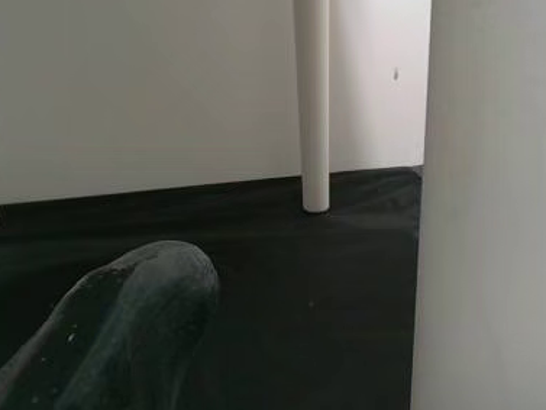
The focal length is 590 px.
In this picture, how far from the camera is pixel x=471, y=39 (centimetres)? 5.9 centimetres
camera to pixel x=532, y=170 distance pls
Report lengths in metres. 0.058 metres
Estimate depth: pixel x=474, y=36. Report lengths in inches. 2.3 inches
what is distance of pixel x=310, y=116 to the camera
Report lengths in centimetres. 58.5 centimetres
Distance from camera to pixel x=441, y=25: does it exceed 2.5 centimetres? Yes
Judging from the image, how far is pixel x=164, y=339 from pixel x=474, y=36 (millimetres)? 53 millimetres
